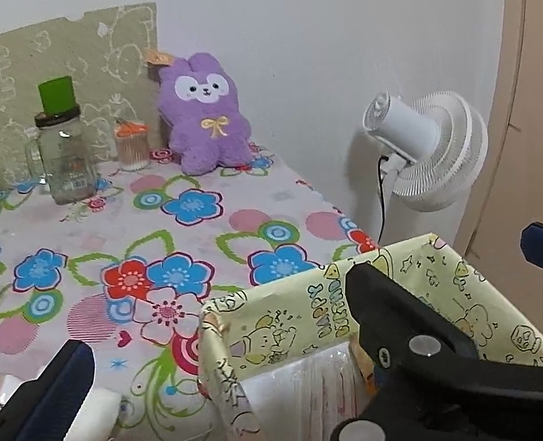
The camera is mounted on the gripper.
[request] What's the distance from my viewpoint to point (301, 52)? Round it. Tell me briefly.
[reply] Depth: 69 cm.
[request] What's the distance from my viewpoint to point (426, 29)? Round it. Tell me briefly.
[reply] Depth: 79 cm.
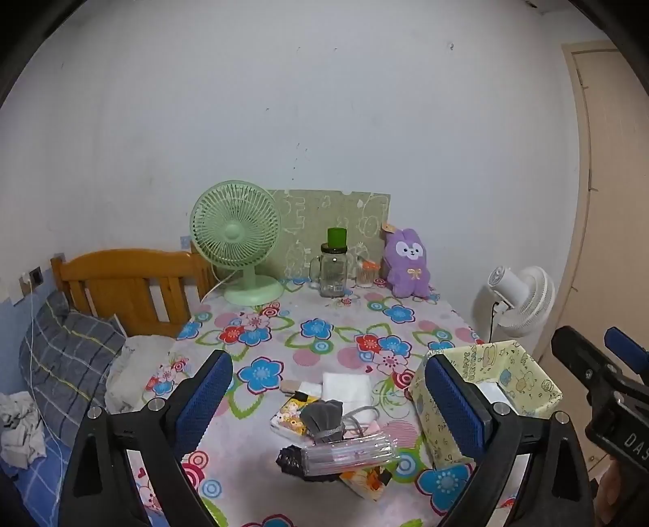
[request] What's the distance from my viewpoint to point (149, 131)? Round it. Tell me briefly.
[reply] Depth: 56 cm.
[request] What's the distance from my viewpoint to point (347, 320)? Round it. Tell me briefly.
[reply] Depth: 59 cm.
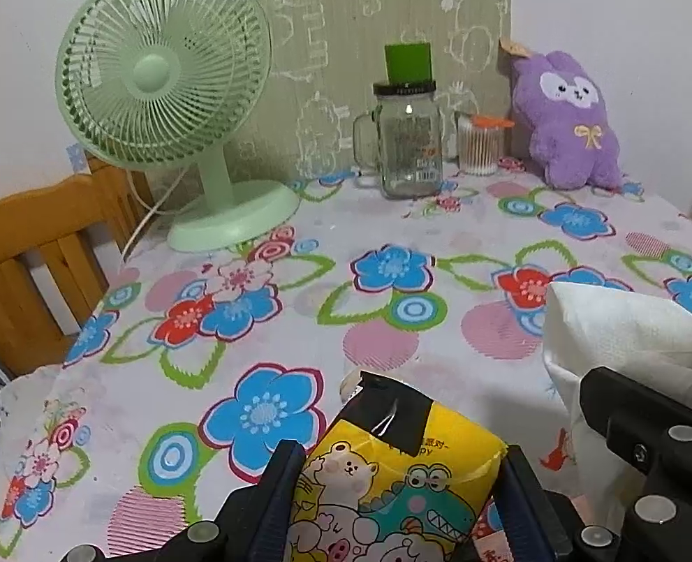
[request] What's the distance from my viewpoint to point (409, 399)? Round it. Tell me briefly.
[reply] Depth: 11 cm.
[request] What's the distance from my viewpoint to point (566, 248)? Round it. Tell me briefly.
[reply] Depth: 37 cm.
